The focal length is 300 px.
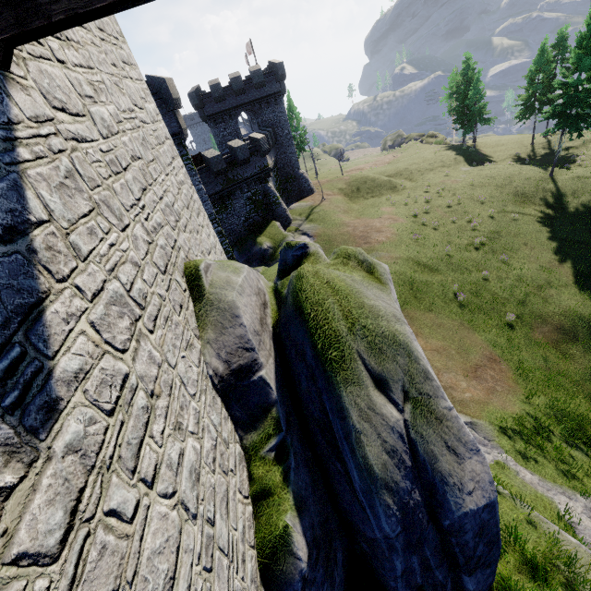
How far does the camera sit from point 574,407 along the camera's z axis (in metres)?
16.2

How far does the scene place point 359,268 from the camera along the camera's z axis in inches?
330

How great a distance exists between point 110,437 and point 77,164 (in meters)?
2.93

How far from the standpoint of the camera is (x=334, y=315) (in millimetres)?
5801

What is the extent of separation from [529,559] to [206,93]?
145 feet

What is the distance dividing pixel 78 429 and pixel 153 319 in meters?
1.81

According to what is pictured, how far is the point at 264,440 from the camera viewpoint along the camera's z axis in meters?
5.52

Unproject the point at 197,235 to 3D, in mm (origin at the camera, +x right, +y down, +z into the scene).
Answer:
(-2523, -1528, 7582)

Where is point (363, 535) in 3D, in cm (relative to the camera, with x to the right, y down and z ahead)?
(121, 428, 528)

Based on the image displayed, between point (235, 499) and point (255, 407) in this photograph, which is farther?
point (255, 407)

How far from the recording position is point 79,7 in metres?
2.50

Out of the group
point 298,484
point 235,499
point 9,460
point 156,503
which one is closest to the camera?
point 9,460

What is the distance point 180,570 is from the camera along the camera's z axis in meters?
2.70

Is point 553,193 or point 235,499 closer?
point 235,499

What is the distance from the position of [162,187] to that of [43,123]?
3141mm

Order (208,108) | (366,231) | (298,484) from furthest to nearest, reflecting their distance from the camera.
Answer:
1. (208,108)
2. (366,231)
3. (298,484)

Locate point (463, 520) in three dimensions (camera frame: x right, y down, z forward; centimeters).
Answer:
(310, 416, 546)

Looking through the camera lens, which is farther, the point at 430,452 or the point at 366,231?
the point at 366,231

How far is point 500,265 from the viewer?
24.9 meters

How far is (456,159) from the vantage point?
4391 centimetres

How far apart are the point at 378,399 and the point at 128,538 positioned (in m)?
4.18

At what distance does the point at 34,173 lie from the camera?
2.61 metres

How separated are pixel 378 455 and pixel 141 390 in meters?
3.92
